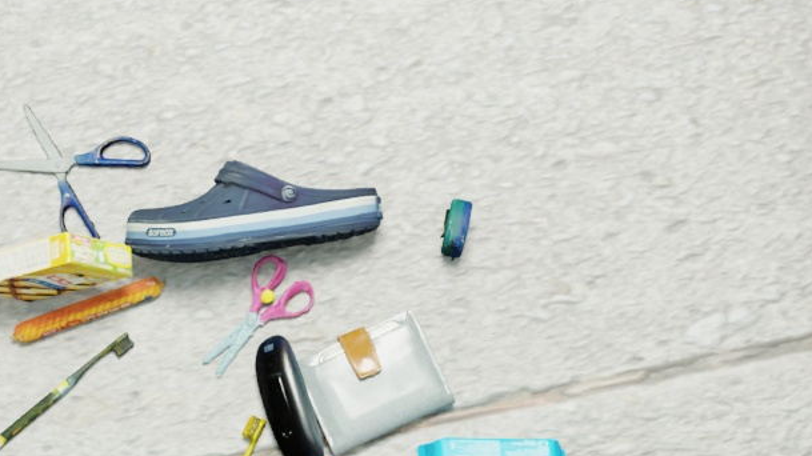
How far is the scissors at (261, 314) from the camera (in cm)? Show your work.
Opposite edges: (306, 281), (216, 376)
Actual size across the line of sight ≈ 12.9 cm
Apparent size = sqrt((306 - 216)^2 + (376 - 281)^2) = 131 px
Focal length ≈ 1220 px
Distance = focal length * actual size / apparent size = 1220 * 12.9 / 131 = 120.1 cm
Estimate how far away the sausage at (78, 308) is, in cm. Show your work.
Opposite edges: (12, 337), (163, 282)
Actual size across the line of sight ≈ 16.0 cm
Apparent size = sqrt((163 - 12)^2 + (337 - 282)^2) = 161 px
Distance = focal length * actual size / apparent size = 1220 * 16.0 / 161 = 121.2 cm
